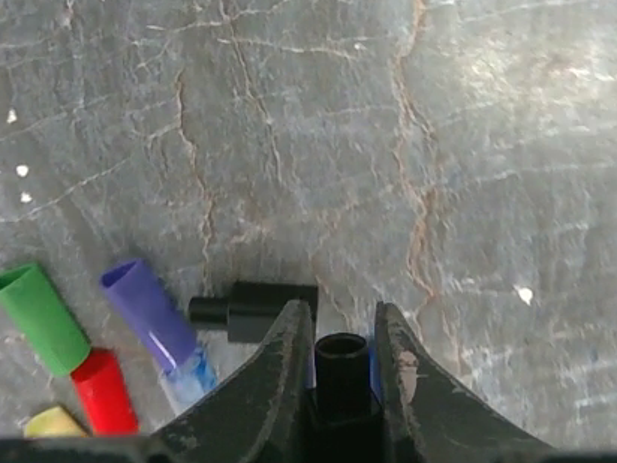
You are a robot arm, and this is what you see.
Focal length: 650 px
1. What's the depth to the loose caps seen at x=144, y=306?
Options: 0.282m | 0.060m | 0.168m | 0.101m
0.168m
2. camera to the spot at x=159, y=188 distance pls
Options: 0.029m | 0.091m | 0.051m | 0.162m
0.162m
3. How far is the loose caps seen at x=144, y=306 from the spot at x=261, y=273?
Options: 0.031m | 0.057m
0.031m
